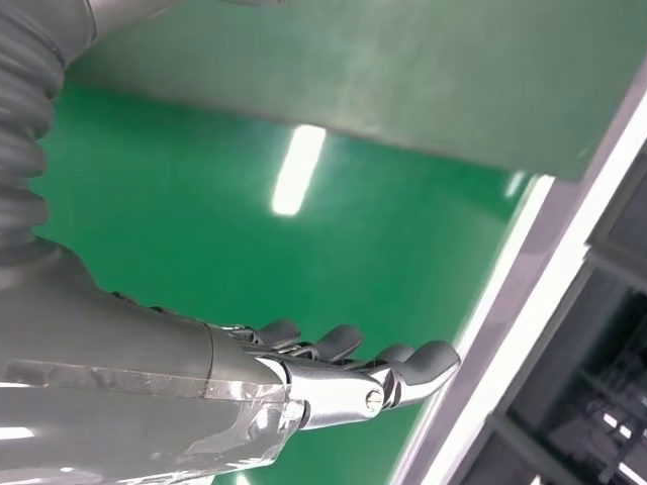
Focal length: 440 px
what is distance of the spot at (533, 51) to the camera
(in centimeters)
39.0 cm.
i need the depth for the spot at (608, 224)
(in centimeters)
238.4 cm.
Check whether the distance from the camera to the spot at (113, 53) is below 18 cm. Return a boolean.
False
depth of the spot at (404, 24)
(in centimeters)
30.6 cm.
Check the photo: how much farther is the spot at (540, 61) than the spot at (197, 24) in centimeters?
16.2 cm.
Does the spot at (186, 34) sit beyond the 18 cm mark from the camera? Return a boolean.
True
